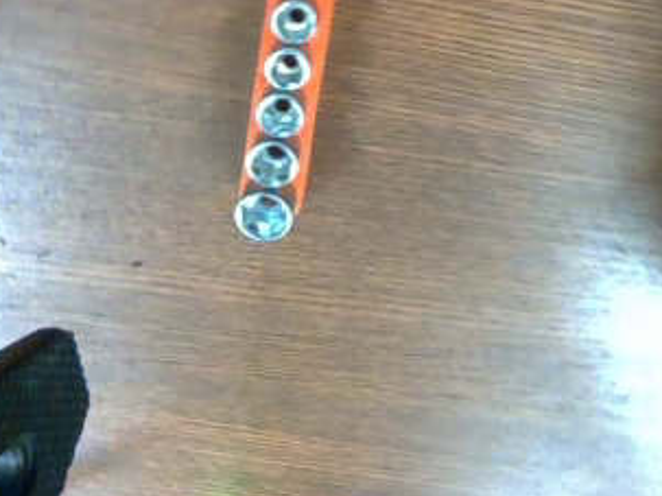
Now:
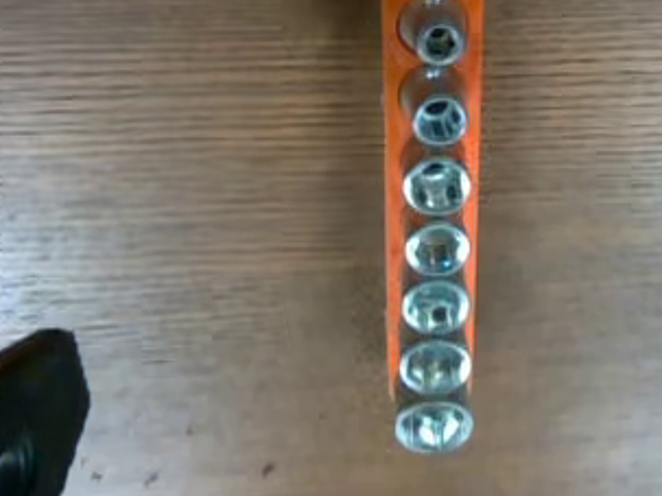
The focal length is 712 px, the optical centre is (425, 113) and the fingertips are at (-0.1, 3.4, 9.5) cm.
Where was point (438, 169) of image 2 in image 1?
[297, 10]
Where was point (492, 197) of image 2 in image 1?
[339, 66]
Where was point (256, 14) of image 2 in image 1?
out of view
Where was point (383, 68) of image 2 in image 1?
out of view
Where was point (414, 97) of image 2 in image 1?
out of view
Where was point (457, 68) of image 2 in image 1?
out of view
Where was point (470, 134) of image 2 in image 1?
out of view
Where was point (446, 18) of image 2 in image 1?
out of view
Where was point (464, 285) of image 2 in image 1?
[303, 103]
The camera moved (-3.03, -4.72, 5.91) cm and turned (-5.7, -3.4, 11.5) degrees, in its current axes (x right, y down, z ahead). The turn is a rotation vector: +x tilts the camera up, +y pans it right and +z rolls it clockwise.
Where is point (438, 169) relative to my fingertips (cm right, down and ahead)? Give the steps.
Match in image 1: (297, 10)
Lens distortion: small
Without the rotation = (297, 10) rotated by (5.7, 3.4, -11.5) degrees = (313, -38)
Shift in y = -38 - 169 = -207 px
Pixels from centre = -38 - 113 = -151 px
Depth = (focal length * move down - pixels from centre * move ahead) / shift = (712 * (-4.72) - (-151) * 5.91) / (-207) = (-3360.64 - (-892.41)) / (-207) = -2468.23 / (-207) = 11.9 cm
Right of the camera = (x - centre x) * depth / focal length = (438 - 425) * 11.9 / 712 = 0.2 cm
Down from the camera = (y - centre y) * depth / focal length = (169 - 113) * 11.9 / 712 = 0.9 cm
Offset = (right, down, depth) - fingertips = (0.2, 0.9, 11.9) - (-0.1, 3.4, 9.5) = (0.3, -2.5, 2.4) cm
Between the fingers? no
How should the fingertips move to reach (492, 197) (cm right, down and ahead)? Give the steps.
Match in image 1: (339, 66)
Lens distortion: small
Without the rotation = (339, 66) rotated by (5.7, 3.4, -11.5) degrees = (366, 9)
Shift in y = 9 - 197 = -188 px
Pixels from centre = 9 - 113 = -104 px
Depth = (focal length * move down - pixels from centre * move ahead) / shift = (712 * (-4.72) - (-104) * 5.91) / (-188) = (-3360.64 - (-614.64)) / (-188) = -2746 / (-188) = 14.6 cm
Right of the camera = (x - centre x) * depth / focal length = (492 - 425) * 14.6 / 712 = 1.4 cm
Down from the camera = (y - centre y) * depth / focal length = (197 - 113) * 14.6 / 712 = 1.7 cm
Offset = (right, down, depth) - fingertips = (1.4, 1.7, 14.6) - (-0.1, 3.4, 9.5) = (1.5, -1.7, 5.1) cm
Between the fingers? no
